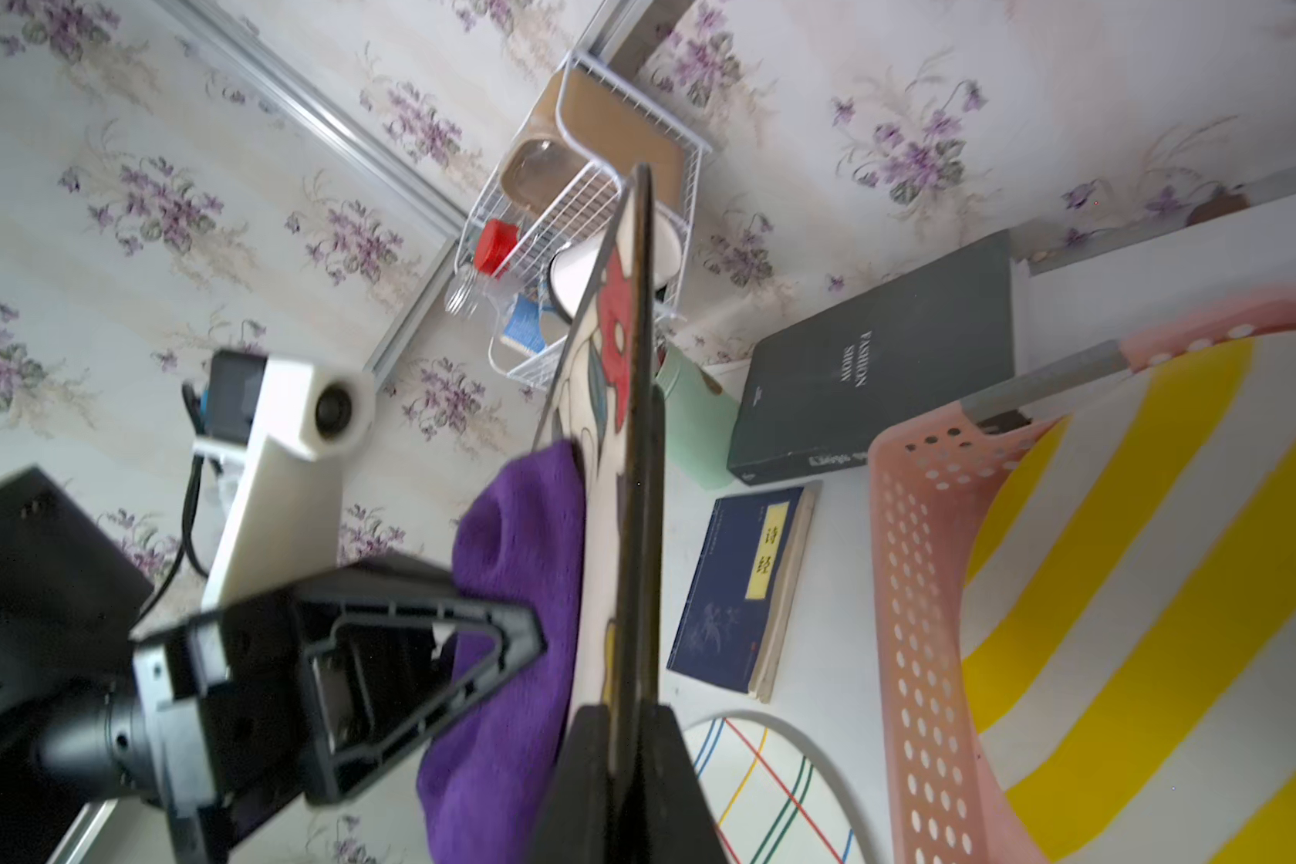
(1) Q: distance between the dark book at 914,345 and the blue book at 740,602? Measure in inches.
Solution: That's roughly 10.6 inches.
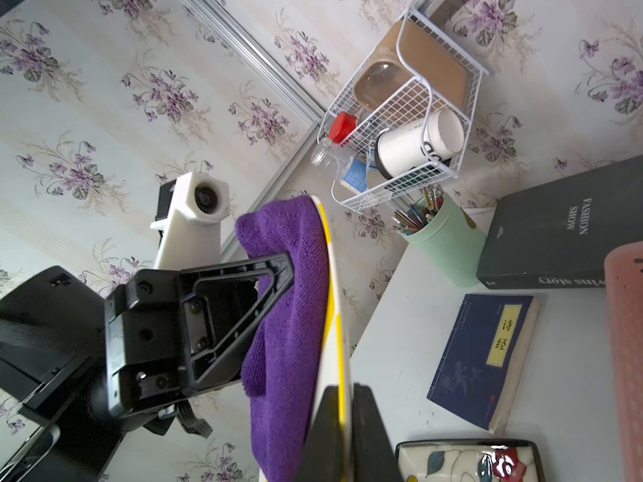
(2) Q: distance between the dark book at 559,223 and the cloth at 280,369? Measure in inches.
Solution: That's roughly 18.6 inches.
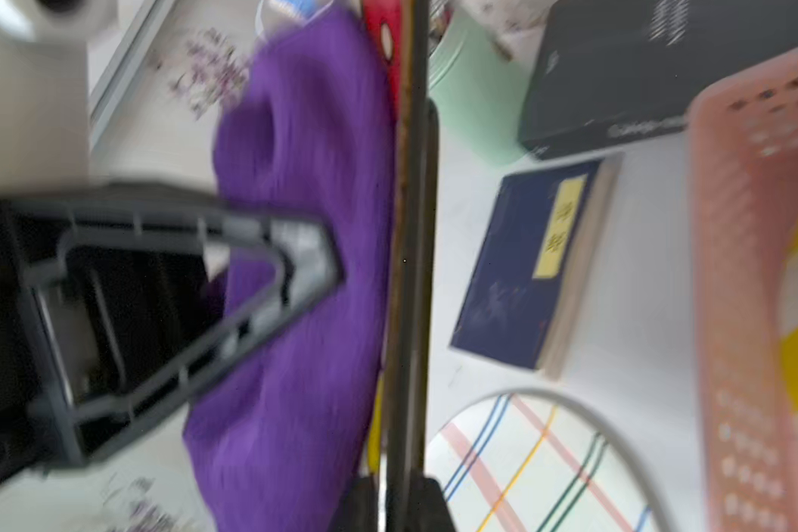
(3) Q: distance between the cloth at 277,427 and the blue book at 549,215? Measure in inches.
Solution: That's roughly 16.3 inches.
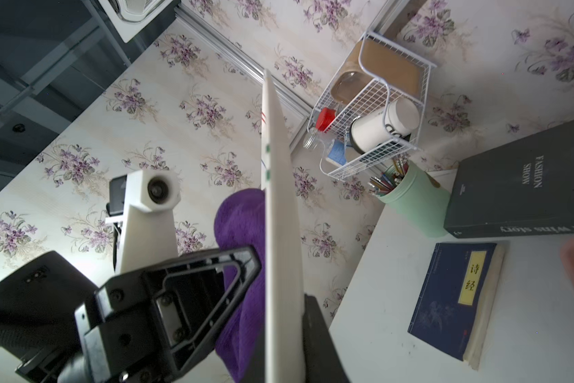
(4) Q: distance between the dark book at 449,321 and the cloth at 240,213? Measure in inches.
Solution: That's roughly 17.3 inches.
